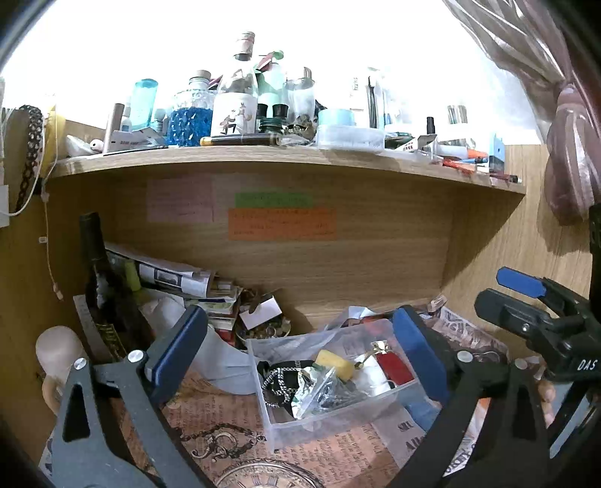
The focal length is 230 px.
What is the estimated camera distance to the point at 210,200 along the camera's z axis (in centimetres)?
40.4

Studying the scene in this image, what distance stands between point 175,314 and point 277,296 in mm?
223

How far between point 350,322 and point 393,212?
26.4 cm

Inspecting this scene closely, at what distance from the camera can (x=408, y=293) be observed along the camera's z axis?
0.525 meters

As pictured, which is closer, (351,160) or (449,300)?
(351,160)

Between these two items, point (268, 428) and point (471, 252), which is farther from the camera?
point (471, 252)

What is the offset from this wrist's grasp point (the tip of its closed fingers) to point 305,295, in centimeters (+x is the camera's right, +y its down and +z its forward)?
(1.0, 7.6, 35.1)

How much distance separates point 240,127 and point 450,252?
1.785 ft

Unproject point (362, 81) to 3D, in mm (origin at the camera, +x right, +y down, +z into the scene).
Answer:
(116, -302, 343)

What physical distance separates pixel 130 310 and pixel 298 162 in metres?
0.270

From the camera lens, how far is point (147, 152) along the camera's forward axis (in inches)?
6.97

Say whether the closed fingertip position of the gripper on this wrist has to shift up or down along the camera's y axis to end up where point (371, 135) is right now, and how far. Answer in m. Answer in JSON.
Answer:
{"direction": "up", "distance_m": 0.135}

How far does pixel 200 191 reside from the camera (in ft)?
1.302

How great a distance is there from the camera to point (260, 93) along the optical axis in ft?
1.006

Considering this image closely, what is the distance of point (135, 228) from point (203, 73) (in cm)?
33.4

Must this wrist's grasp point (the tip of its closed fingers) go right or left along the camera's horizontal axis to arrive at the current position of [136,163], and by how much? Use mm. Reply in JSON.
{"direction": "left", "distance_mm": 164}

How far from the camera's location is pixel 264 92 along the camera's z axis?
30.4cm

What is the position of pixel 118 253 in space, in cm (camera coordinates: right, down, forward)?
(-27.4, 1.6, 26.8)

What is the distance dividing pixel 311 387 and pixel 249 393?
0.125 m

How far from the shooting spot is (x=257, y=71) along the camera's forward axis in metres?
0.297

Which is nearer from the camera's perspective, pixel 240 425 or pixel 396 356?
pixel 240 425

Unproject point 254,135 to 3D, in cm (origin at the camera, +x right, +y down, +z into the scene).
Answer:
(-4.3, -10.0, 19.5)

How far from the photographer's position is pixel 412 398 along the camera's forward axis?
0.257m

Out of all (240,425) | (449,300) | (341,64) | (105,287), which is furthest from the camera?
(449,300)

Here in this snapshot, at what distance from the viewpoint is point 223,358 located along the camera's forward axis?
1.113 ft

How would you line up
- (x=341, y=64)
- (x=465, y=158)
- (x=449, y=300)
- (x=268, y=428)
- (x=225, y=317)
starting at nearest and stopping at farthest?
(x=268, y=428), (x=465, y=158), (x=225, y=317), (x=341, y=64), (x=449, y=300)

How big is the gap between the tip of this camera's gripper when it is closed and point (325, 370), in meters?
0.166
